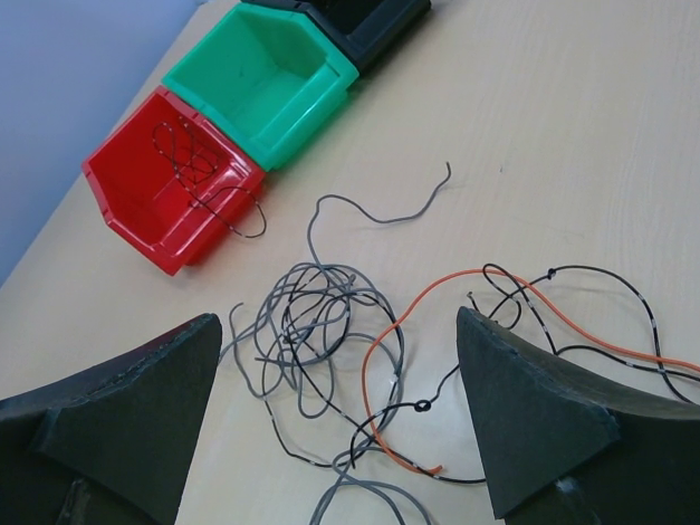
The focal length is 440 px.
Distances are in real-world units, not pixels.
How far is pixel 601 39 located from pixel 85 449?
1.220 ft

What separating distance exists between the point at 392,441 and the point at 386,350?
52 millimetres

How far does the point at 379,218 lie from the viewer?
323 millimetres

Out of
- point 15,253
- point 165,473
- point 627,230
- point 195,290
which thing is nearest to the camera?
point 165,473

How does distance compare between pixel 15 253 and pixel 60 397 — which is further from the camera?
pixel 15 253

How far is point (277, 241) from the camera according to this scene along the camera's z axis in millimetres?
365

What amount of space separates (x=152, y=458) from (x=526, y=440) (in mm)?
81

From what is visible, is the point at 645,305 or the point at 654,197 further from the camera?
the point at 654,197

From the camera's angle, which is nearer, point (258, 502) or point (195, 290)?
point (258, 502)

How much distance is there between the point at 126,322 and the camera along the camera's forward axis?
0.415m

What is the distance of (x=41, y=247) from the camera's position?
0.607 metres

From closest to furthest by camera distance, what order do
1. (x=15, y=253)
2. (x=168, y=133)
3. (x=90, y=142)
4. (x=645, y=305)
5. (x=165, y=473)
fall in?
(x=165, y=473), (x=645, y=305), (x=168, y=133), (x=15, y=253), (x=90, y=142)

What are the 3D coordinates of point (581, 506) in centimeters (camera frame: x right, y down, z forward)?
(3.7, 3.9, 6.9)

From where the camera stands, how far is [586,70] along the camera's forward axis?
0.978 feet

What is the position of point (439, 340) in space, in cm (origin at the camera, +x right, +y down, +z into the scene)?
(5.1, 4.5, 25.3)

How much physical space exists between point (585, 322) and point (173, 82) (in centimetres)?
42.8

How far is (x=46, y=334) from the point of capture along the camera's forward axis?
1.570ft

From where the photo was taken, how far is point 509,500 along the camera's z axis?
0.327 feet

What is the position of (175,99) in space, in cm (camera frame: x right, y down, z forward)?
(-16.5, -15.4, 41.8)

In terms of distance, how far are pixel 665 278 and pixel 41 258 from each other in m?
0.681

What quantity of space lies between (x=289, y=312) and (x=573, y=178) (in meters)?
0.206

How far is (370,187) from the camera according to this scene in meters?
0.344

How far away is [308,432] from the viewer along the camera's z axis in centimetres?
26.4
